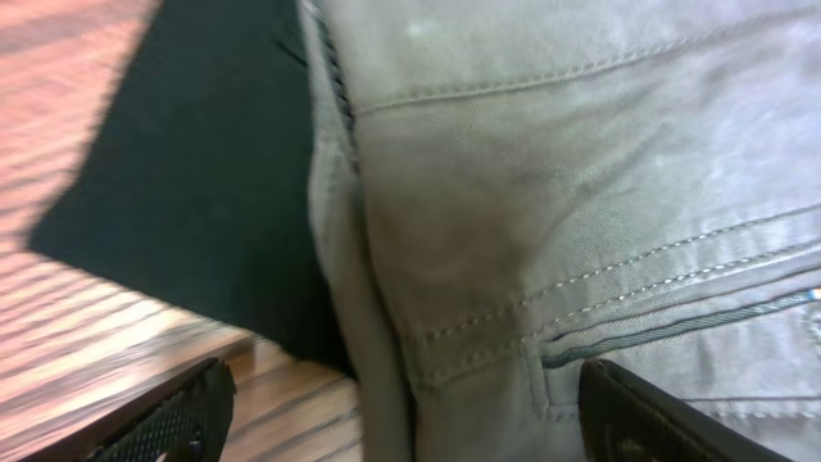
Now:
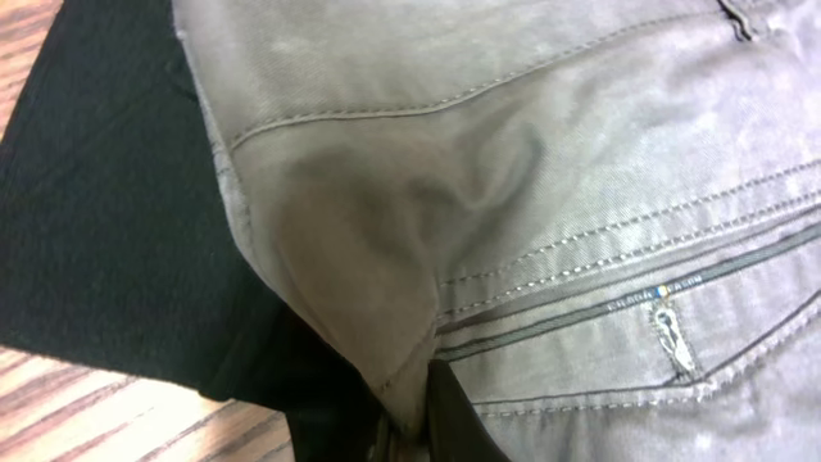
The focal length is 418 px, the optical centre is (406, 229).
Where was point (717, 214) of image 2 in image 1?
out of view
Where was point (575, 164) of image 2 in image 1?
[692, 155]
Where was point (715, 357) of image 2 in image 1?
out of view
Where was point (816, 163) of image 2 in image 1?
out of view
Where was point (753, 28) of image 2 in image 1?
out of view
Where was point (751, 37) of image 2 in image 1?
out of view
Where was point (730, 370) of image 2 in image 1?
out of view
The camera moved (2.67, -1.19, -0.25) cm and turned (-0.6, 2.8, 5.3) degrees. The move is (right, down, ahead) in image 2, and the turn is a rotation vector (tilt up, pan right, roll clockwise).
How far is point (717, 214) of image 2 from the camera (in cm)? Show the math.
In image 1: out of view, so can't triangulate
Depth by eye ≈ 14.8 cm
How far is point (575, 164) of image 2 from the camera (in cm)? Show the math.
In image 1: (692, 155)
Lens distortion: small
Without the rotation = (692, 155) rotated by (0.6, -2.8, -5.3) degrees = (656, 128)
Parallax in x = 656 − 575 = 81 px
Pixels from centre = 656 − 406 = 250 px
Depth = (focal length × move right − pixels from centre × move ahead) ÷ parallax = (418 × 2.67 − 250 × (-0.25)) ÷ 81 = (1116.06 − (-62.5)) ÷ 81 = 1178.56 ÷ 81 = 14.6 cm
